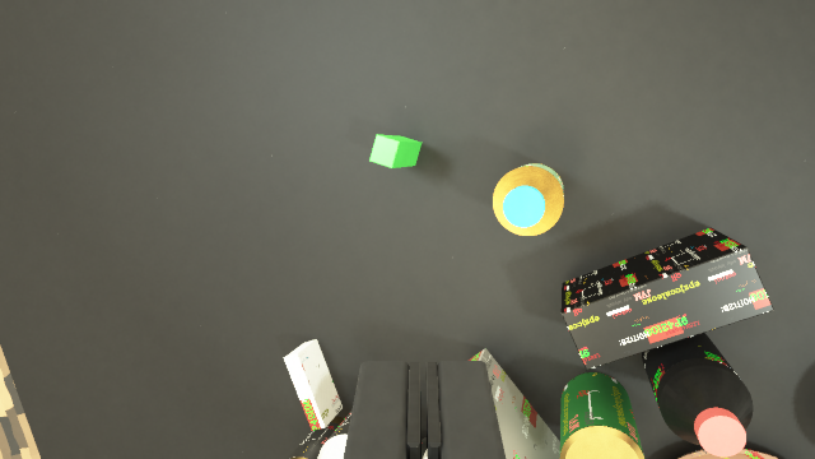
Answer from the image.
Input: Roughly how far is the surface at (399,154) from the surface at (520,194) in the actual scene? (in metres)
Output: 0.143
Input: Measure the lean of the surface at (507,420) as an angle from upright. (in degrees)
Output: 0
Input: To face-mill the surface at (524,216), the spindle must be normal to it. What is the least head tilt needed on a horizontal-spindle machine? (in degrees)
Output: 90
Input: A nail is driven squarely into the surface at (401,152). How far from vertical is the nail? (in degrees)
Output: 89
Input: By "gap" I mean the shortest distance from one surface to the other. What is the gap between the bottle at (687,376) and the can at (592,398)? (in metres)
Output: 0.027
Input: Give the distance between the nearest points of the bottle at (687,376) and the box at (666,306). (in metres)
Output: 0.021
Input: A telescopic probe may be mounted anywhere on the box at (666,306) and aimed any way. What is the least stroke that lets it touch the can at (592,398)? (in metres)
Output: 0.043
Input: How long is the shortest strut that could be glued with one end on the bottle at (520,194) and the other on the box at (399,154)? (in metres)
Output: 0.095
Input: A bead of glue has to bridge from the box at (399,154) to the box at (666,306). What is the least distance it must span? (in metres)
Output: 0.189
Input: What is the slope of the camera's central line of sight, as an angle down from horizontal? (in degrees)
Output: 72
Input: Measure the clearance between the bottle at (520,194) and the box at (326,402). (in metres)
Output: 0.265
